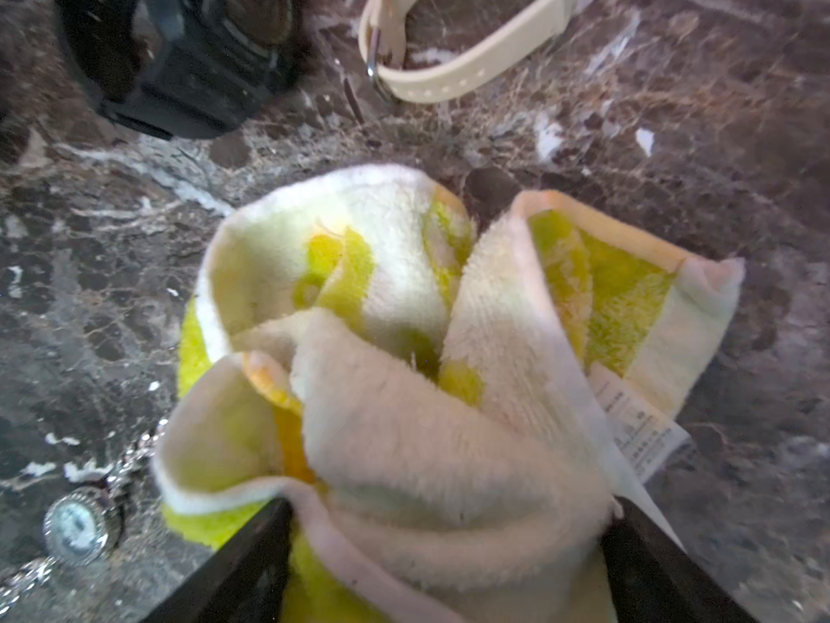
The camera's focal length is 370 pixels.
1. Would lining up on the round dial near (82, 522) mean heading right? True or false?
False
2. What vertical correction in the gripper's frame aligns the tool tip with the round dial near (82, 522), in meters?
Move 0.044 meters down.
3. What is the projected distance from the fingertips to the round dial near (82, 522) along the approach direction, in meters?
About 0.027 meters, forward only.
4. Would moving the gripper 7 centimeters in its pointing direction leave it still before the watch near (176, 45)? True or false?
False
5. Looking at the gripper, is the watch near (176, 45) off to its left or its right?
Left, I think.
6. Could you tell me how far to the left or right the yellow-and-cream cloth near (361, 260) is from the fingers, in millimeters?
That's 23 millimeters to the left.
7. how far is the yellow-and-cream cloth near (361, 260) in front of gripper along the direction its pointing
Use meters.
About 0.028 meters, forward only.
